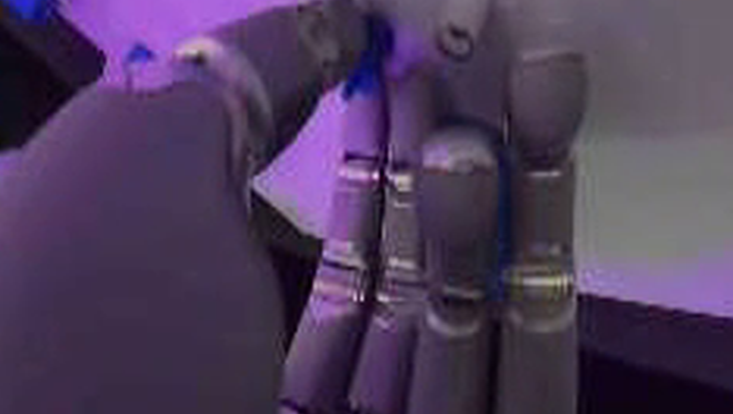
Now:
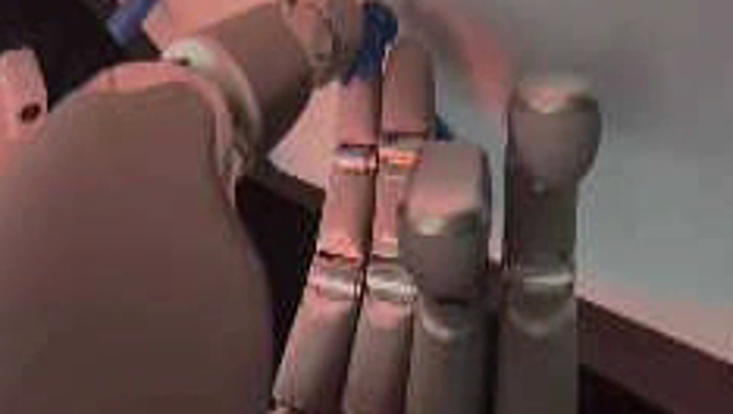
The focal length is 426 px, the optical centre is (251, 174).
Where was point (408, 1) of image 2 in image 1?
[487, 0]
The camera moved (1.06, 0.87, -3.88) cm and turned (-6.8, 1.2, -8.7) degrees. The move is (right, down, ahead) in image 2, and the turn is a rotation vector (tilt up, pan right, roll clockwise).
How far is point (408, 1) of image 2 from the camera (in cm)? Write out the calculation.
In image 1: (487, 0)
Lens distortion: too large to triangulate
Depth by eye ~ 12.8 cm
